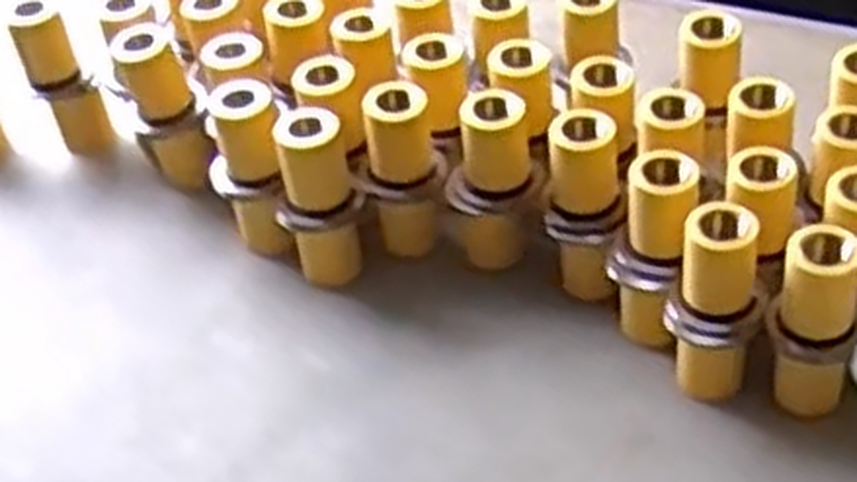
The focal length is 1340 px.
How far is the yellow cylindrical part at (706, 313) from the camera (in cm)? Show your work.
Edge pixels: (739, 204), (692, 397)
Actual span ~ 6.2 cm
Span in the image = sqrt((739 - 692)**2 + (397 - 204)**2) = 199 px
Depth = focal length * actual span / span in the image = 1340 * 6.2 / 199 = 41.7 cm
